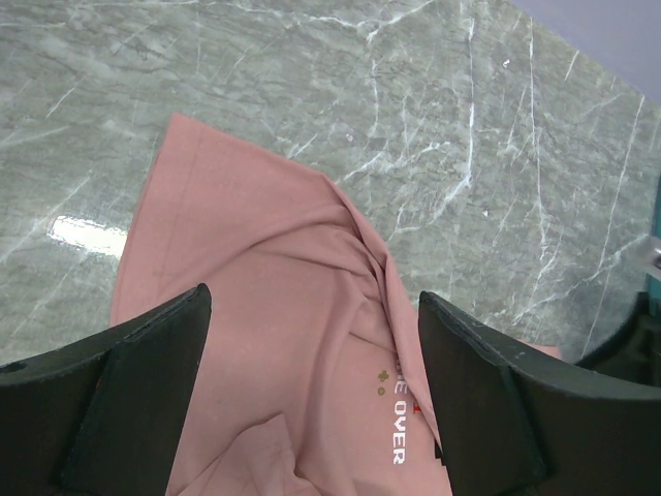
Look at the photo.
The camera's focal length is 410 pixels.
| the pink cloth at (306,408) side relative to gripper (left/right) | left |
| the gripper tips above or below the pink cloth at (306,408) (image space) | above |
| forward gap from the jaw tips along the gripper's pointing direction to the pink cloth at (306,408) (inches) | 1.2 |
